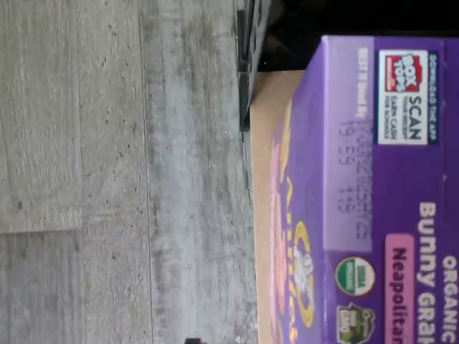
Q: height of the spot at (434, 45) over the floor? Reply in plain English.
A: It's 27.7 centimeters up.
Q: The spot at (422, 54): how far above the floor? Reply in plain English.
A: It's 27.7 centimeters up.
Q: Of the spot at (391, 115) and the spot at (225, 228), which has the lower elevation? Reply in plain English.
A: The spot at (225, 228) is lower.
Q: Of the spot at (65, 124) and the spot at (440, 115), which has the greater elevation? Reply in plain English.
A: It's the spot at (440, 115).
